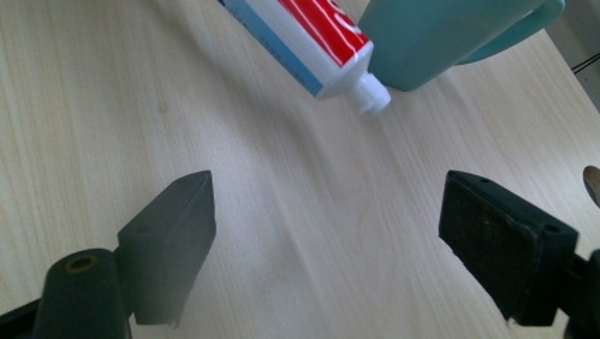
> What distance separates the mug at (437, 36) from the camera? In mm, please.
185 mm.
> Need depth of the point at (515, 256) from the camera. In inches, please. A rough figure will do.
3 in or so.
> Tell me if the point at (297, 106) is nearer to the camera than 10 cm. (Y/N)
N
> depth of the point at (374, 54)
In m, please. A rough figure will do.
I'd say 0.22 m.
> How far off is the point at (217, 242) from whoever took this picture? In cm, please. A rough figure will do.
16 cm.
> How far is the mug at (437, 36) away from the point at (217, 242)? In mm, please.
That's roughly 174 mm.
